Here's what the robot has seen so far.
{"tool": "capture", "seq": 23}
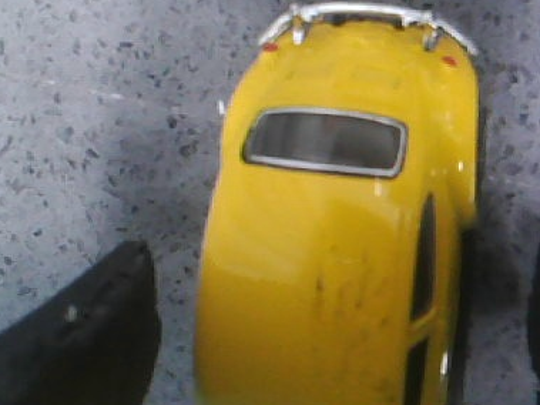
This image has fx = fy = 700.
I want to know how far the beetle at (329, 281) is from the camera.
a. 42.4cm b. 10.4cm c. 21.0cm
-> b
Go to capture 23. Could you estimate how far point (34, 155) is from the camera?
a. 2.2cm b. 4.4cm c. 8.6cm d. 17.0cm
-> d
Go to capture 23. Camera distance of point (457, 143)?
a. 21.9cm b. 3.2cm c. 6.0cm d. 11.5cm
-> d
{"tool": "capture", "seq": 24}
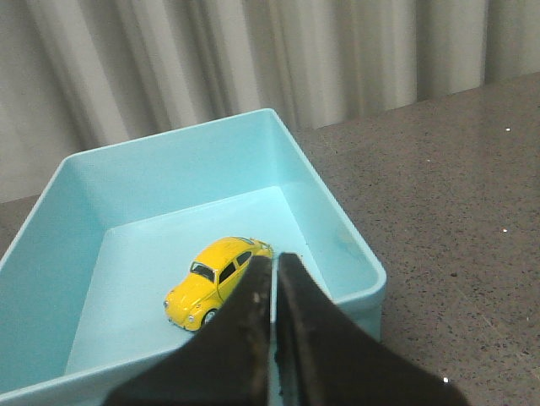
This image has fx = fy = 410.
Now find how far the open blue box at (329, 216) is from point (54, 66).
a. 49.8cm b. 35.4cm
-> a
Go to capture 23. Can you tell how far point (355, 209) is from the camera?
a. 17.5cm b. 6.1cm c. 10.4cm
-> c
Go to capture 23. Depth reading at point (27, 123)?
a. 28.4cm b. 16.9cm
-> b
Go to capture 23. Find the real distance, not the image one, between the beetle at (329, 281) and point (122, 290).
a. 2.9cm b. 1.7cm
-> a
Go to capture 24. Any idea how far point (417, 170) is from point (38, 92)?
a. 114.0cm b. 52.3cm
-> b
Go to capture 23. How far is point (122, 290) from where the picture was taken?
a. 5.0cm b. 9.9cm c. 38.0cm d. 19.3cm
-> b
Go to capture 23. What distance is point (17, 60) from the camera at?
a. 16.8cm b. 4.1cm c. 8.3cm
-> a
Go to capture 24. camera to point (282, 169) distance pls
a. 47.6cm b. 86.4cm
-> a
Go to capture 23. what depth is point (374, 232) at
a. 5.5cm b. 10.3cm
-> b
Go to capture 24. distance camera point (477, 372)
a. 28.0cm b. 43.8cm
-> a
